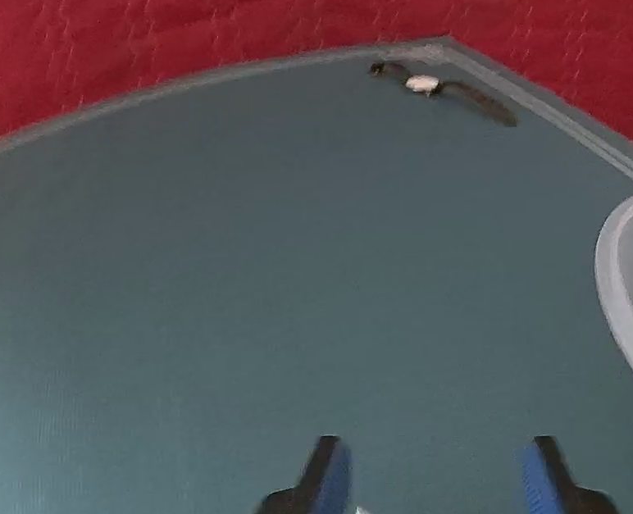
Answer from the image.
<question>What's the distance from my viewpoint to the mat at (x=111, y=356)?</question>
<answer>234 millimeters.</answer>
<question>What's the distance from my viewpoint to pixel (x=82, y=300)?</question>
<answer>270 millimeters.</answer>
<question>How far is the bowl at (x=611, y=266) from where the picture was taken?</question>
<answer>196 millimeters.</answer>
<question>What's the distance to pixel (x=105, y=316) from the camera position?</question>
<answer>258 millimeters.</answer>
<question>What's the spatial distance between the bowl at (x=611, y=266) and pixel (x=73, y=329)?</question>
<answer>271 millimeters.</answer>
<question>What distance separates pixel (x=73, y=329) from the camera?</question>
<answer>252 millimeters.</answer>
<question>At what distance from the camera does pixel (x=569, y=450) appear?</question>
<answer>165 millimeters.</answer>
